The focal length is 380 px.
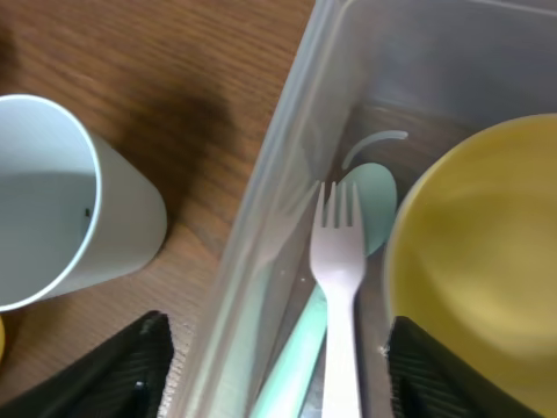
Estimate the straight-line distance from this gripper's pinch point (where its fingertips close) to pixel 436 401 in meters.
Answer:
0.040

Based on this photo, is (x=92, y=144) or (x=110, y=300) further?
(x=110, y=300)

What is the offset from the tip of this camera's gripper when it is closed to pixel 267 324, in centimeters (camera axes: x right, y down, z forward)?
(-0.5, 2.5, 9.8)

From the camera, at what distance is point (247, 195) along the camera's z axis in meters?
0.205

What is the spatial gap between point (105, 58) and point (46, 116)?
110 mm

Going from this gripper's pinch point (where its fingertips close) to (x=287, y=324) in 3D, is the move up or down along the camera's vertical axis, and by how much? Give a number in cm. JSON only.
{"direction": "down", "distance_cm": 2.4}

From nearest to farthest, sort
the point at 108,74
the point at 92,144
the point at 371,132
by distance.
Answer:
the point at 92,144 → the point at 371,132 → the point at 108,74

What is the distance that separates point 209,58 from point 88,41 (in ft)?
0.260

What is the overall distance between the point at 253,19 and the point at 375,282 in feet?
0.540

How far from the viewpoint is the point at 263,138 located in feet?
0.684

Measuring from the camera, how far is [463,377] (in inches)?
2.56

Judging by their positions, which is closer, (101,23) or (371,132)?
(371,132)

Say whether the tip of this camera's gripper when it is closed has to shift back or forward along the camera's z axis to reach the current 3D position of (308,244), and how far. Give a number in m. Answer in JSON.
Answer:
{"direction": "forward", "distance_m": 0.101}

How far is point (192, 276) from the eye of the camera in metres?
0.202

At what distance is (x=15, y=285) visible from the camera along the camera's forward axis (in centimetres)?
14.3

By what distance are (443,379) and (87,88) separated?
0.782 feet

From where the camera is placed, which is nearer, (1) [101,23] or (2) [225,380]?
(2) [225,380]

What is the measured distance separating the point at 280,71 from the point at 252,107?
0.086ft

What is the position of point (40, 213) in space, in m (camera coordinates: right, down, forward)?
(-0.110, 0.002, 0.172)

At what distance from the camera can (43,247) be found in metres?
0.172

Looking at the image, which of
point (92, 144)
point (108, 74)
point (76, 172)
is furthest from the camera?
point (108, 74)

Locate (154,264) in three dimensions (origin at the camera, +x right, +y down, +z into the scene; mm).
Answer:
(-68, 30, 205)

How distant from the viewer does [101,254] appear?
134 millimetres

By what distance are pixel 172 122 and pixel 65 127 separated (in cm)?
7.9

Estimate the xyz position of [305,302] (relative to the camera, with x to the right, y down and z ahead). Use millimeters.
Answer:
(14, 48, 192)

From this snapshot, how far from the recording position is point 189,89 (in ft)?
0.716

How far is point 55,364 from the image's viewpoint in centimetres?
20.3
